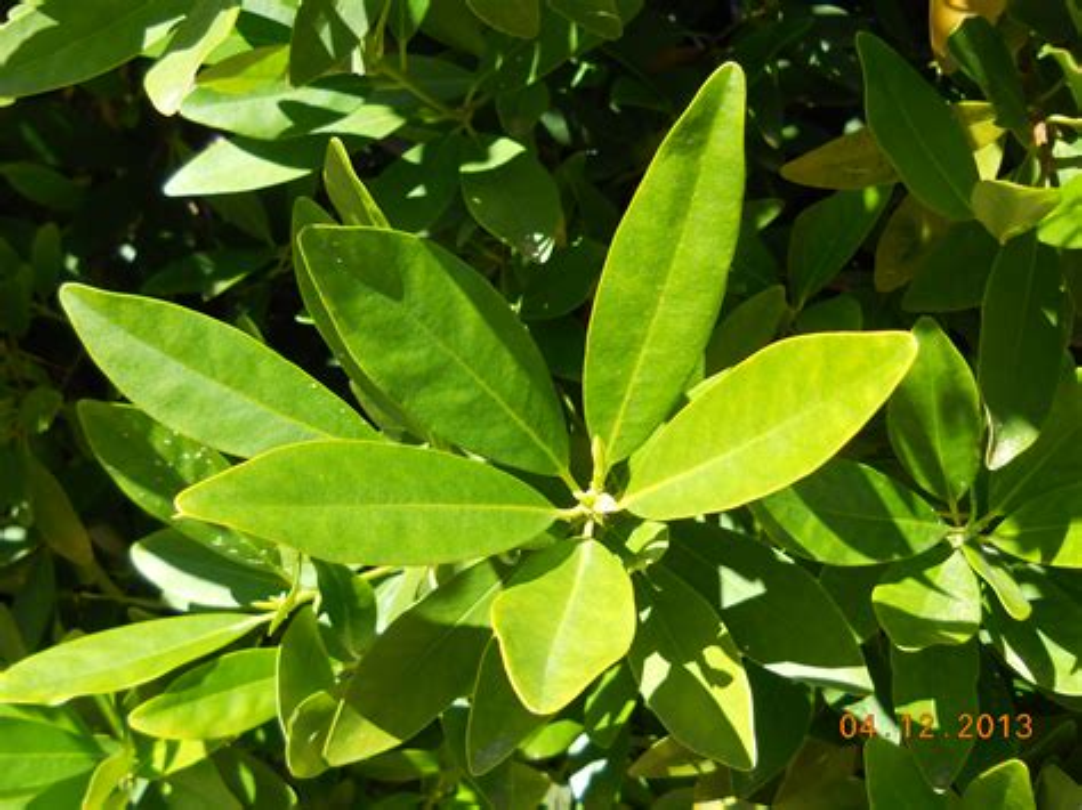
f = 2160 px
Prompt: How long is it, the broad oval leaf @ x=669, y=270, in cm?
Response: Somewhere around 9.3 cm.

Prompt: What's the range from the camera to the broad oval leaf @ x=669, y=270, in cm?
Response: 48.2 cm from the camera.

